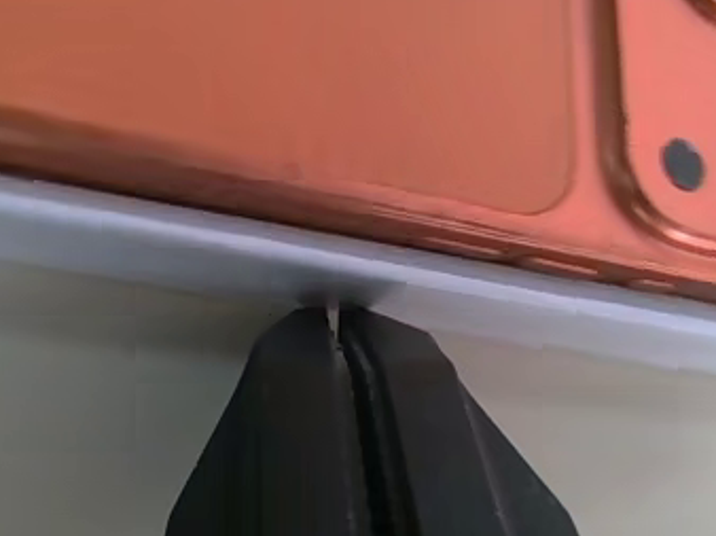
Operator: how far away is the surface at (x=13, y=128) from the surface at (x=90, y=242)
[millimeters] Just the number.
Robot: 15
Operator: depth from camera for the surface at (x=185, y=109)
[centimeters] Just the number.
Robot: 8.0
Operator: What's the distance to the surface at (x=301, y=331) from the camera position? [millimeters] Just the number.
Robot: 84
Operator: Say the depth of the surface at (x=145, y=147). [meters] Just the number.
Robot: 0.077
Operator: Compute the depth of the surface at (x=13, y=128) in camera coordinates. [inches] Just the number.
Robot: 2.8
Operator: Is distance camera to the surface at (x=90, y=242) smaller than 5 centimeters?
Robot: No
